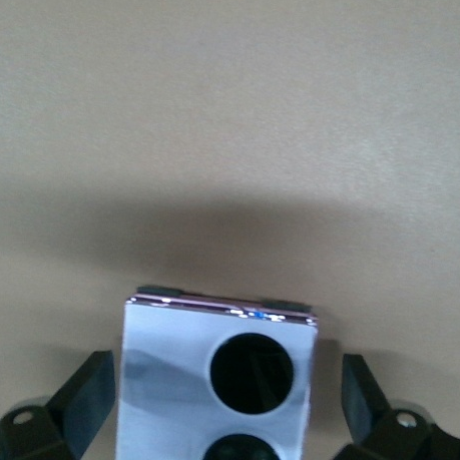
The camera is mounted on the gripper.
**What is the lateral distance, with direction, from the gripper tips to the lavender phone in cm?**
Left: 0.4 centimetres.

